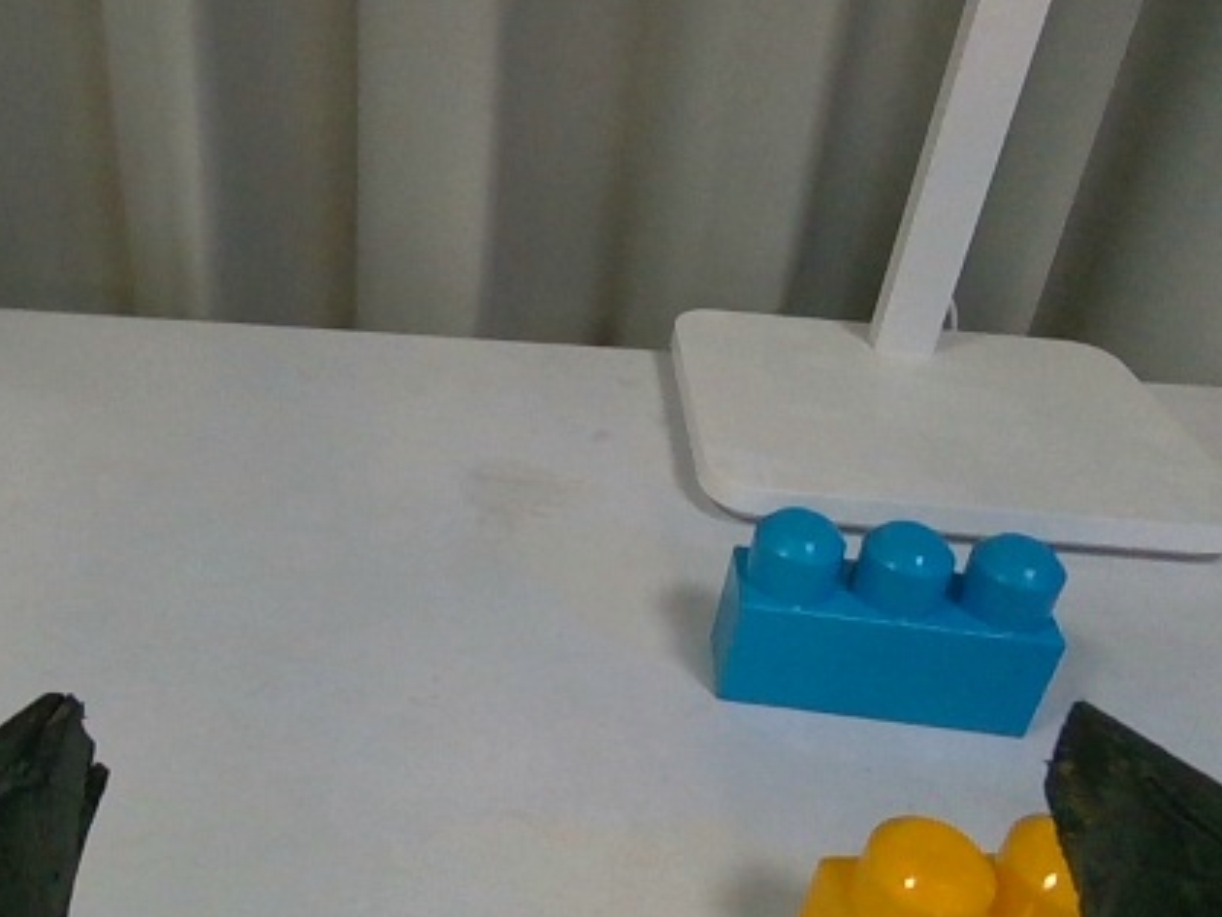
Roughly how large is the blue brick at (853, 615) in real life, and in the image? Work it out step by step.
Actual size ≈ 9.9 cm
Opposite edges: (723, 599), (1064, 642)
Size in the image = √((1064 - 723)² + (642 - 599)²) = 344 px
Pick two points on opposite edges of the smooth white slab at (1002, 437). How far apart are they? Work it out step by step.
Actual size ≈ 22.0 cm
Opposite edges: (685, 410), (1206, 455)
Size in the image = √((1206 - 685)² + (455 - 410)²) = 523 px
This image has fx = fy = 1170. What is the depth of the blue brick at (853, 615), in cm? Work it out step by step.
Distance = focal length · actual size / size in the image = 1170 · 9.9 / 344 = 33.7 cm
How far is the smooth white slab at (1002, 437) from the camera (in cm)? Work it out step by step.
Distance = focal length · actual size / size in the image = 1170 · 22.0 / 523 = 49.2 cm
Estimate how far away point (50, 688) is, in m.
0.35
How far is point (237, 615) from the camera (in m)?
0.39
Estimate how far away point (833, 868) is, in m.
0.26
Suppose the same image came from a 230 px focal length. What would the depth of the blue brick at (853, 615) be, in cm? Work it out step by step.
Distance = focal length · actual size / size in the image = 230 · 9.9 / 344 = 6.6 cm
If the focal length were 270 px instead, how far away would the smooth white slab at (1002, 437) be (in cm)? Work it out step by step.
Distance = focal length · actual size / size in the image = 270 · 22.0 / 523 = 11.4 cm
